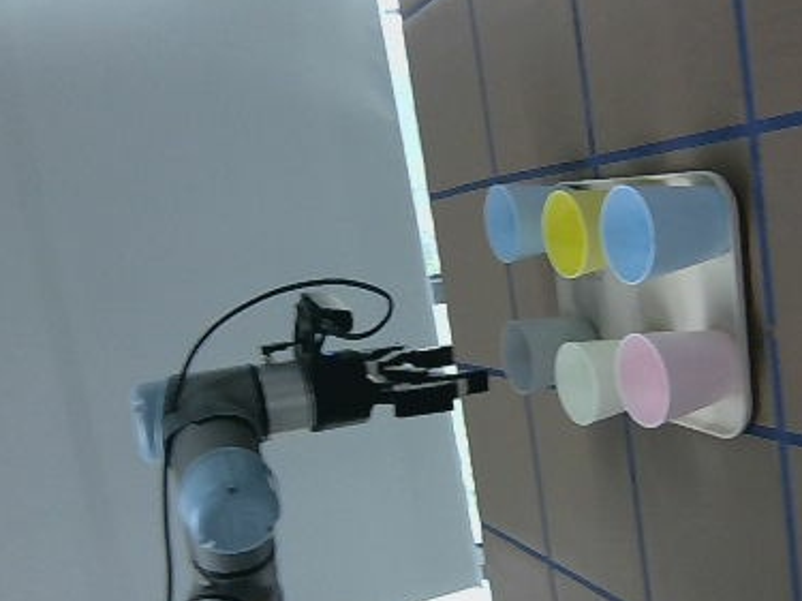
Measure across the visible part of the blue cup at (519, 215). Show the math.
Actual size ≈ 7.2 cm
Opposite edges: (519, 185), (519, 259)
Size in pixels = 259 − 185 = 74 px
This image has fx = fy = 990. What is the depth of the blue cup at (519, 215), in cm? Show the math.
Distance = focal length × actual size ÷ size in pixels = 990 × 7.2 ÷ 74 = 96.3 cm
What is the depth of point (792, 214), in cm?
72.5
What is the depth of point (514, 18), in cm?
105.3
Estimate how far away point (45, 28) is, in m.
1.929
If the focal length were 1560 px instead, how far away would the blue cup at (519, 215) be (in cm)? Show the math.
Distance = focal length × actual size ÷ size in pixels = 1560 × 7.2 ÷ 74 = 151.8 cm
